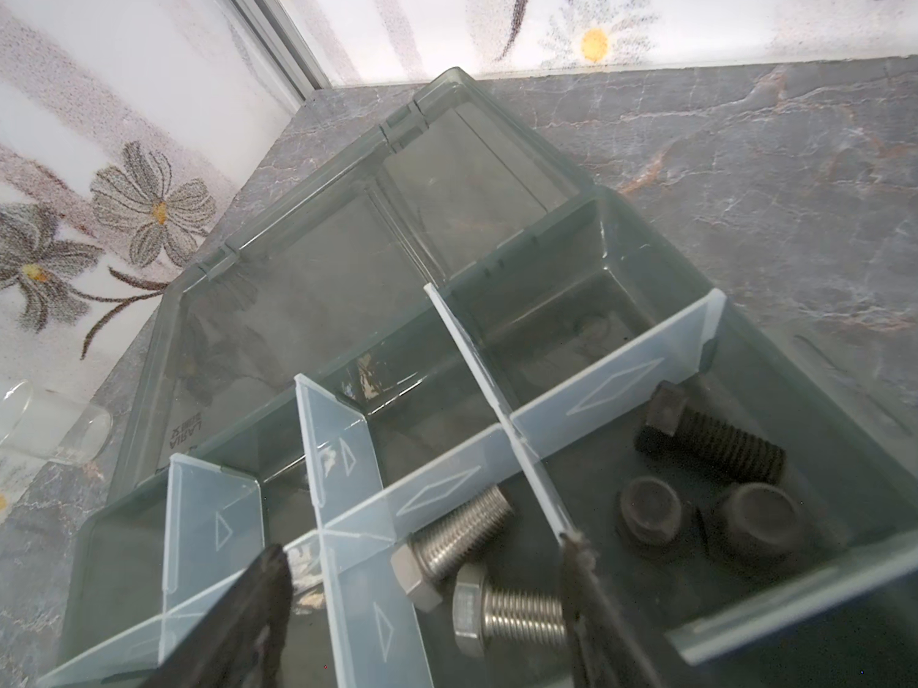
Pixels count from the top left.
### Are my finger tips less than 4.7 centimeters off from the silver nut seen at 420,589? Answer yes or no.
No.

### From the jaws, how far left or right is the grey organizer box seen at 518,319? Report lengths in cm. Just the number. Positive means right.
5.0

### Please report the distance between the fingertips and the stored silver screw seen at 440,546. Report lengths in cm. Just the number.
6.6

### Moving forward 20 centimeters along where it's aimed, does the hand stay short of the grey organizer box? Answer yes or no.
No.

